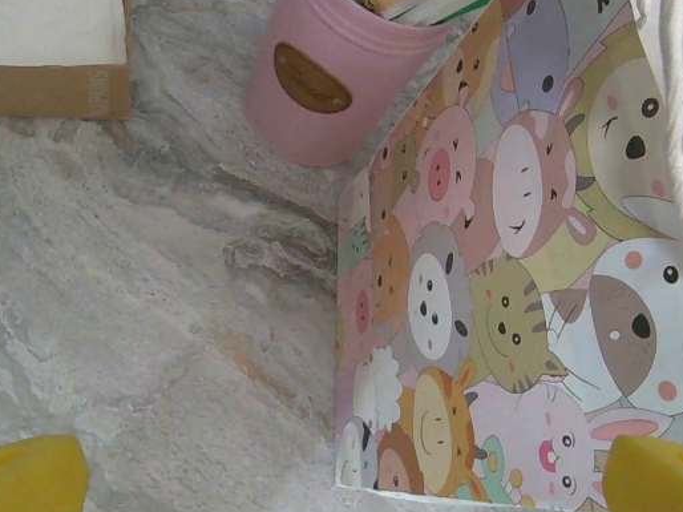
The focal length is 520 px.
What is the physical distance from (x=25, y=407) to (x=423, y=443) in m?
0.222

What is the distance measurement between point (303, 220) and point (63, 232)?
0.163 meters

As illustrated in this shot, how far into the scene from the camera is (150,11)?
405 millimetres

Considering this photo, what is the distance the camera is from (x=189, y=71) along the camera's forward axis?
40.0cm

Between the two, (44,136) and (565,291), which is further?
(44,136)

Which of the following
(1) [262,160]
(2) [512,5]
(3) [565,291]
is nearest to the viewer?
(3) [565,291]

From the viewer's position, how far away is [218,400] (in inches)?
12.96

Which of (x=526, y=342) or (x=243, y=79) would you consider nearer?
(x=526, y=342)

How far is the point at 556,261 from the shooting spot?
174mm

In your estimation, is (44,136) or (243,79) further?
(243,79)

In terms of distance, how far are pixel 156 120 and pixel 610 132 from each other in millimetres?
313

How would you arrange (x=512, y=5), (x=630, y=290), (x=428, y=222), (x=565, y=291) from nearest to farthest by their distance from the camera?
1. (x=630, y=290)
2. (x=565, y=291)
3. (x=512, y=5)
4. (x=428, y=222)

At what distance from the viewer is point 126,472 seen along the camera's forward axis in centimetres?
29.7

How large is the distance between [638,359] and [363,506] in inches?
9.83

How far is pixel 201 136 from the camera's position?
386 mm

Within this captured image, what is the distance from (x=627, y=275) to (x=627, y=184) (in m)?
0.026

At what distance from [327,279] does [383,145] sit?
0.355ft

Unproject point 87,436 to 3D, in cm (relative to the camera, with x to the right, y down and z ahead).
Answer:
(-14.7, 10.5, 29.6)

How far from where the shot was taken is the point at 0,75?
0.296 m

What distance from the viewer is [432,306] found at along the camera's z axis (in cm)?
24.7

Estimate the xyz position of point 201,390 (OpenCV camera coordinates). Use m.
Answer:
(-0.089, 0.085, 0.328)

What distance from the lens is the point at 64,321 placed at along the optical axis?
311 millimetres

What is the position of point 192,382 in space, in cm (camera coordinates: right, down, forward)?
(-9.5, 8.0, 32.7)
